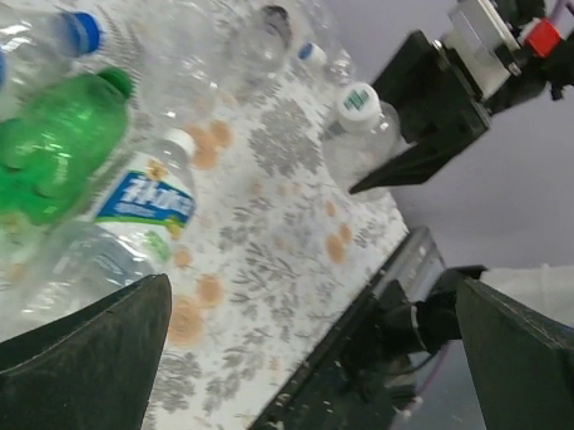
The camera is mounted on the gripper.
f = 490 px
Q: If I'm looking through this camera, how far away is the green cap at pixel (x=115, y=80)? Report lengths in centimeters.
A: I'd say 39.0 cm.
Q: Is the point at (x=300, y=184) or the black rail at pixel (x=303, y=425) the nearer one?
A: Going with the black rail at pixel (x=303, y=425).
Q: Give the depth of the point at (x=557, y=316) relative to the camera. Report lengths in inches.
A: Around 18.4 in.
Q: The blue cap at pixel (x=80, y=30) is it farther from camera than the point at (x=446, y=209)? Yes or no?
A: No
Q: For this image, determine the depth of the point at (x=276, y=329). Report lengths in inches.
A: The depth is 18.8 in.
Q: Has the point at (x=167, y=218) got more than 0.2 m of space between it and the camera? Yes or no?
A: Yes
